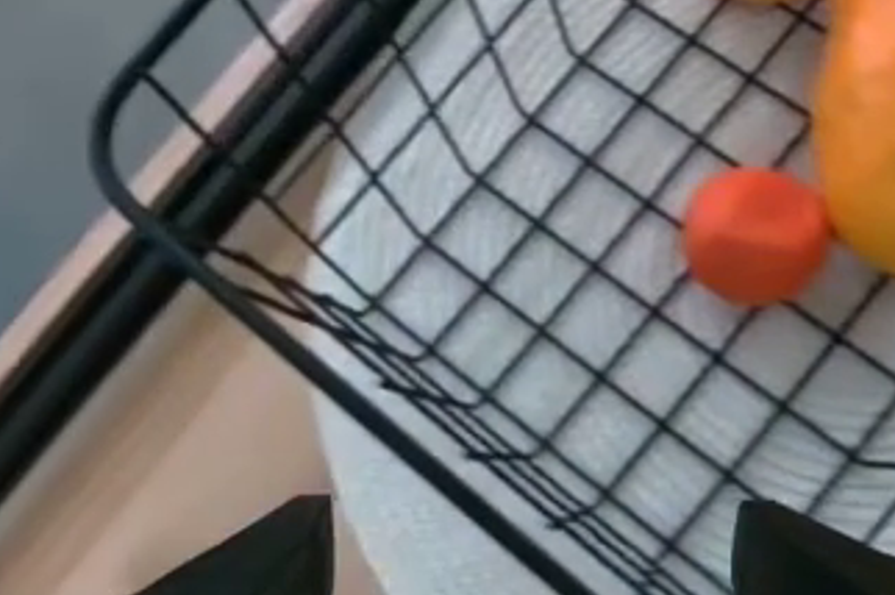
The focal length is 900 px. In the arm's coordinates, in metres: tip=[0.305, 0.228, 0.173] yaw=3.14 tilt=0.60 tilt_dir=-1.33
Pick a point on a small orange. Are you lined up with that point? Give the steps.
Small orange: pixel (757, 221)
Spot straight below the gripper: (581, 565)
Offset right in the image: about 0.051 m
Offset up in the image: about 0.101 m
Image right, in the arm's axes = (cos(yaw), sin(yaw)) = (cos(3.14), sin(3.14)) = (-1.000, 0.002)
Image up, in the arm's axes = (-sin(yaw), cos(yaw)) = (-0.002, -1.000)
Move = offset right * image right + offset up * image up = 0.051 * (-1.000, 0.002) + 0.101 * (-0.002, -1.000) = (-0.051, -0.101) m
Target = tip + move = (0.305, 0.228) + (-0.051, -0.101) = (0.254, 0.127) m
Distance to move = sqrt((-0.051)^2 + (-0.101)^2) = 0.113 m
Lined up (within 0.02 m)? 0.113 >= 0.02, so no
